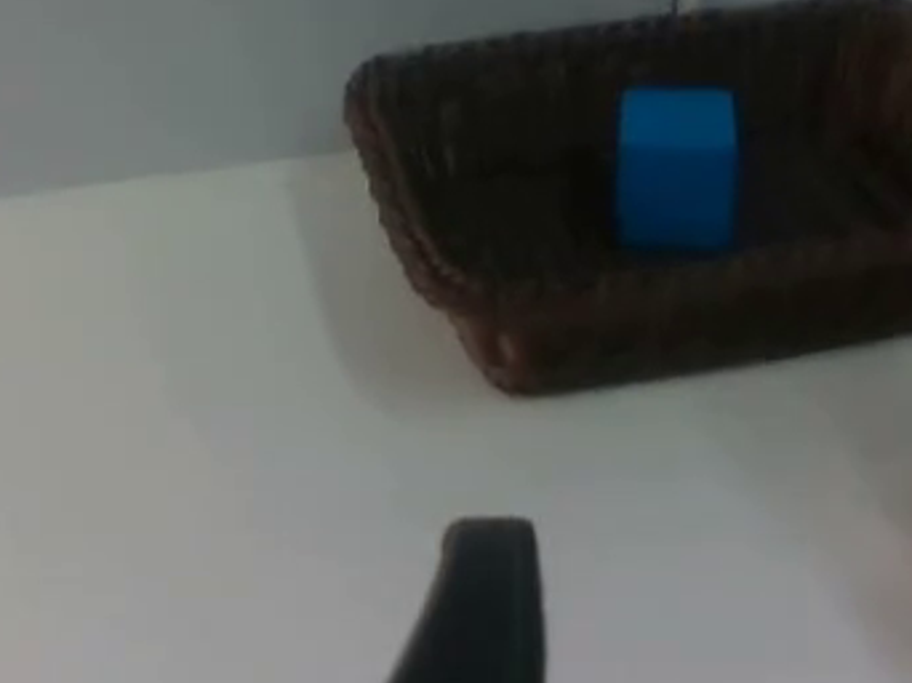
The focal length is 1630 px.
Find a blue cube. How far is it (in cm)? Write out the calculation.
Position in the image: (676, 174)
Endpoints: (677, 89), (677, 246)
Apparent span = 246 − 89 = 157 px
Physical span ≈ 6.8 cm
Depth = focal length × physical span ÷ apparent span = 1630 × 6.8 ÷ 157 = 70.6 cm
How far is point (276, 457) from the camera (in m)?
0.635
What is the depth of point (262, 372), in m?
0.676
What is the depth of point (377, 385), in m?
0.668
